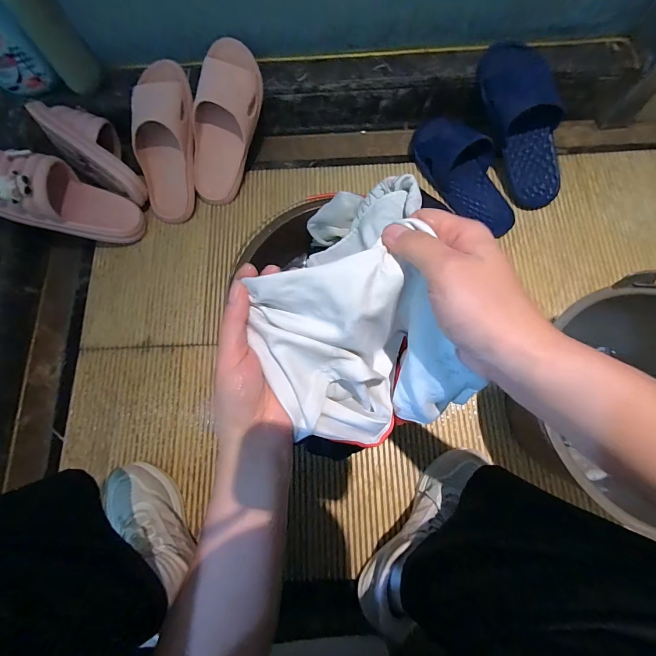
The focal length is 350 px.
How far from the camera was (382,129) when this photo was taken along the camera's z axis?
0.721 m

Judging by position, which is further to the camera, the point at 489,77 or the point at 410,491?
the point at 489,77

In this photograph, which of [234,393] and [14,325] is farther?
[14,325]

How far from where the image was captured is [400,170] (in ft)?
2.201

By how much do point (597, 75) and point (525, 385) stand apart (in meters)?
0.753

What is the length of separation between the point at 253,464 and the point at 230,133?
0.581 m

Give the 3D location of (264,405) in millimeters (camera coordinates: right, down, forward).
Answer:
(-45, 55, 250)

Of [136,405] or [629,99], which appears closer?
[136,405]

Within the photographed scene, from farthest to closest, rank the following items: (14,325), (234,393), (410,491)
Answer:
(14,325) > (410,491) > (234,393)

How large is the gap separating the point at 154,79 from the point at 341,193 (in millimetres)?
433

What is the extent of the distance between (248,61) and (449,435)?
702mm

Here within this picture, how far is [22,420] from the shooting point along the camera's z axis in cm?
56.9

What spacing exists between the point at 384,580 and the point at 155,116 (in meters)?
0.775

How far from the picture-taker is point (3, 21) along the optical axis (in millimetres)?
545

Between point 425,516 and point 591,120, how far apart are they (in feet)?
2.665

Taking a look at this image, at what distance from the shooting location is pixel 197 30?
64.7 cm

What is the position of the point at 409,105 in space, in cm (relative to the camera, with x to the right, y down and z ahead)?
(15.5, -42.4, 66.6)

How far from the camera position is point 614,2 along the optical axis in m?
0.548

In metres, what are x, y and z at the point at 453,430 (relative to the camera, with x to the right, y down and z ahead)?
(0.195, 0.159, 0.542)

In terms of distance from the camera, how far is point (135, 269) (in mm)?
632

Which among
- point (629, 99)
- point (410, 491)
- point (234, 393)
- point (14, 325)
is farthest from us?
point (629, 99)

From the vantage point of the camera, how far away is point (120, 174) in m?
0.614

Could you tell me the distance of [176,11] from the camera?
0.621 meters
